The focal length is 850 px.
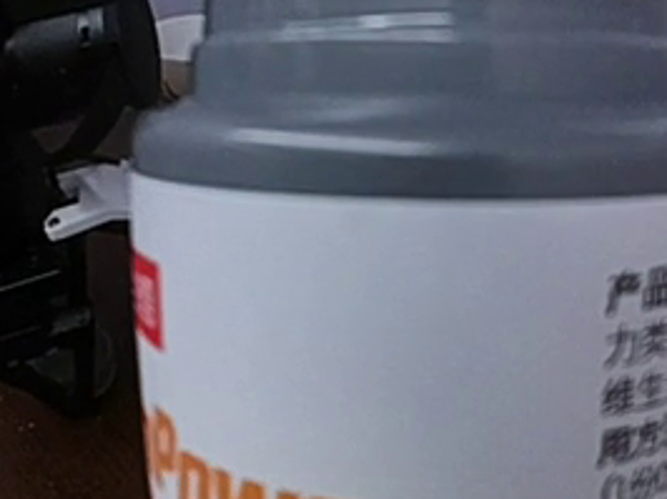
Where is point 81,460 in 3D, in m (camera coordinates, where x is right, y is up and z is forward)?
(-0.129, -0.108, 0.415)

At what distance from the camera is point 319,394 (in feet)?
0.17

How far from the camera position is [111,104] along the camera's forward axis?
0.33 meters

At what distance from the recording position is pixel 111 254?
56.4 centimetres

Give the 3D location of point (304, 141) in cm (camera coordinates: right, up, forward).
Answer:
(-0.2, 0.6, 5.0)

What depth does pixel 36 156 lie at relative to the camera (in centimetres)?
36.4

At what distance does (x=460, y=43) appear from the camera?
50 mm

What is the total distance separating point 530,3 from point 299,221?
0.02m

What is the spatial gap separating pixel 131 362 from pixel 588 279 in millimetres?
452

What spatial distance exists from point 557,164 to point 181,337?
0.090 feet

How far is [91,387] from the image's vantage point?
0.42m

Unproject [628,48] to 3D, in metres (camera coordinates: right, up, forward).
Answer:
(0.019, 0.013, 0.052)

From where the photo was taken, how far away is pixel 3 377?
39.4 cm

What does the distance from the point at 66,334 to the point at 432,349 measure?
1.186 feet

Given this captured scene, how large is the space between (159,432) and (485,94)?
3.5cm

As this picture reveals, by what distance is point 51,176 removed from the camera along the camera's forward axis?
376 millimetres

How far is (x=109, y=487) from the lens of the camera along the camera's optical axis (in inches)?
15.75
